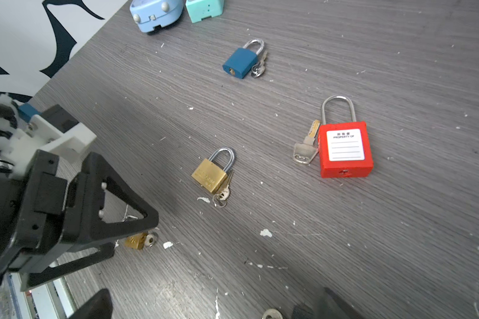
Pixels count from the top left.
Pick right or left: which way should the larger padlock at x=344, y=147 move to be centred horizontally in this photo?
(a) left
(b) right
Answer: a
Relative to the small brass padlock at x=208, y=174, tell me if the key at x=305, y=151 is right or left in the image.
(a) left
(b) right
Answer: b
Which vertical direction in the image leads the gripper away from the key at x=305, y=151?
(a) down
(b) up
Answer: a
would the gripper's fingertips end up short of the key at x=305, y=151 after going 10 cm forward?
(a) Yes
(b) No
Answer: a
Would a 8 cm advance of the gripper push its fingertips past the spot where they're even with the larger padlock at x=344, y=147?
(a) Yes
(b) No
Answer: b
